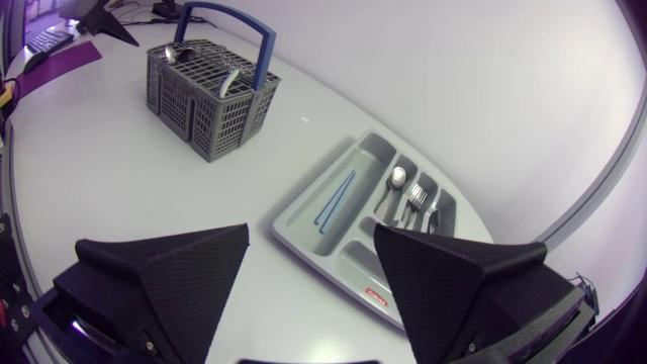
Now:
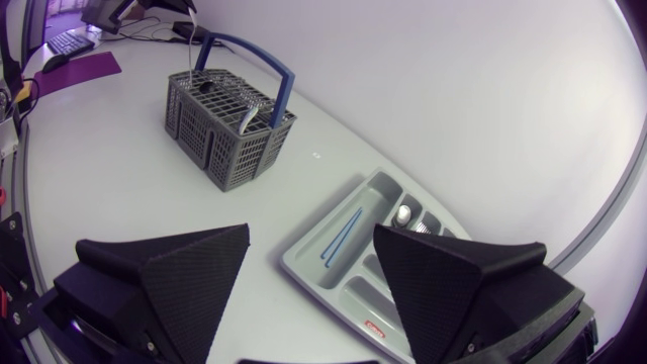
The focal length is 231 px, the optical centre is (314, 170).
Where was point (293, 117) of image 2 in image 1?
[277, 79]
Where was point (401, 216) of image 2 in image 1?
[396, 178]
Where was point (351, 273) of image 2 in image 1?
[347, 238]
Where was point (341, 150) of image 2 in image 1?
[330, 113]
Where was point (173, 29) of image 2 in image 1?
[153, 11]
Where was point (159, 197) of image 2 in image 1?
[143, 175]
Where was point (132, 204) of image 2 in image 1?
[117, 185]
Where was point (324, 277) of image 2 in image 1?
[319, 244]
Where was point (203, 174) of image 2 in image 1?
[187, 146]
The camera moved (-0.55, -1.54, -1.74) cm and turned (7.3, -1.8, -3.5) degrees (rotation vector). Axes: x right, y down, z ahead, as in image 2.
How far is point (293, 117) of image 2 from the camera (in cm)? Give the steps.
Match in image 1: (277, 79)
Lens distortion: small
Corrected for the turn = (277, 79) rotated by (-7.3, 1.8, 3.5) degrees = (290, 110)
Parallax in y = 110 − 117 = -7 px, too small to triangulate
Depth ≈ 39.6 cm
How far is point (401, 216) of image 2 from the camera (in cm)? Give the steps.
Match in image 1: (396, 178)
Lens distortion: too large to triangulate
Depth ≈ 49.3 cm
